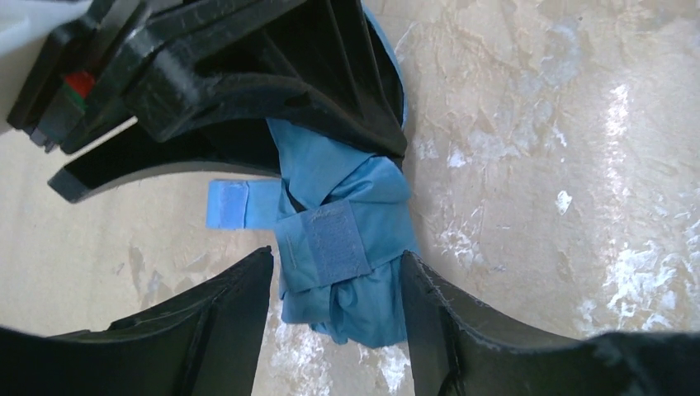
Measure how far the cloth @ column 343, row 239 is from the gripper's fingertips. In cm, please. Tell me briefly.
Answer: The cloth @ column 343, row 239 is located 1.5 cm from the end effector's fingertips.
